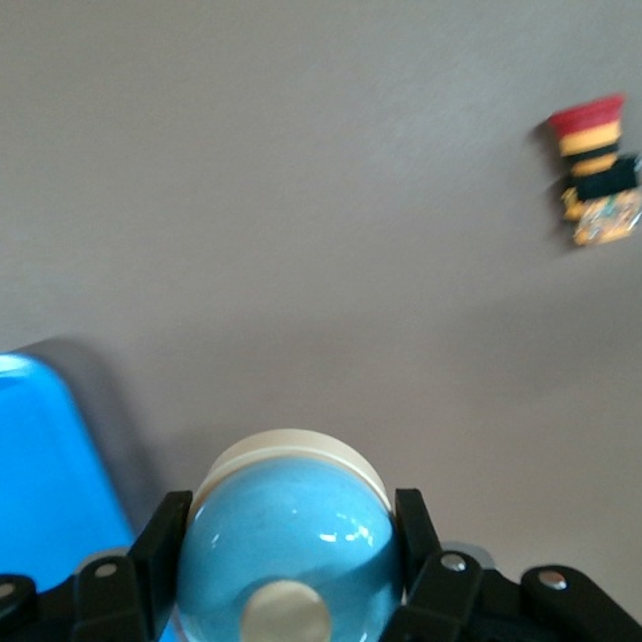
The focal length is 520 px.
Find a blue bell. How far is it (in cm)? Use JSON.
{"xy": [286, 554], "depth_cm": 11.4}
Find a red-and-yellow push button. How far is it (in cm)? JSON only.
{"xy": [593, 173], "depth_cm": 28.9}
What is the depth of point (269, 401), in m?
0.333
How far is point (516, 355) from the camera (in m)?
0.330
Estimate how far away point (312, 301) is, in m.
0.323
